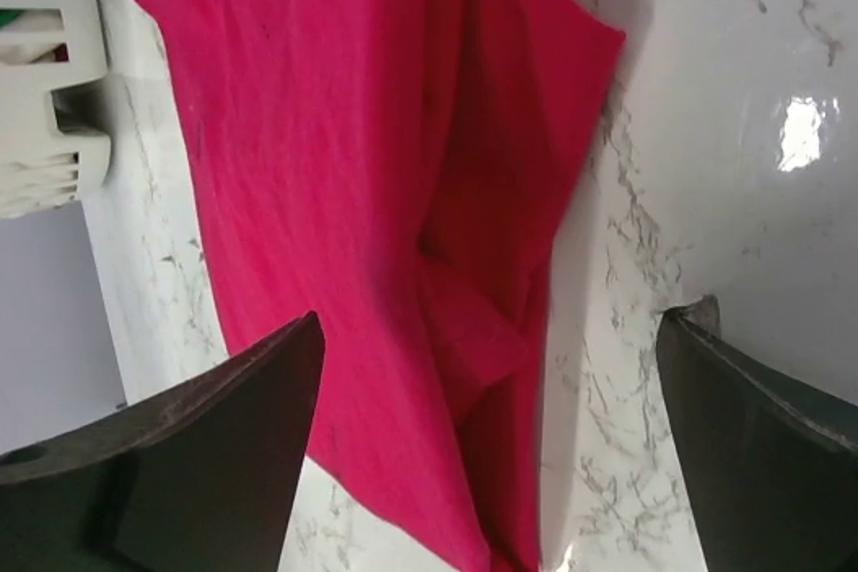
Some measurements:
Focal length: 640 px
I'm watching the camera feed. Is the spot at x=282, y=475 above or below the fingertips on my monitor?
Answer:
Below.
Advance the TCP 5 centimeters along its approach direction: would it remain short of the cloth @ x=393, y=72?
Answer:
No.
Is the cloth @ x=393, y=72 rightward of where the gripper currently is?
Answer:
No.
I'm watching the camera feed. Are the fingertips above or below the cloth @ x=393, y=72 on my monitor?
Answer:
Below.
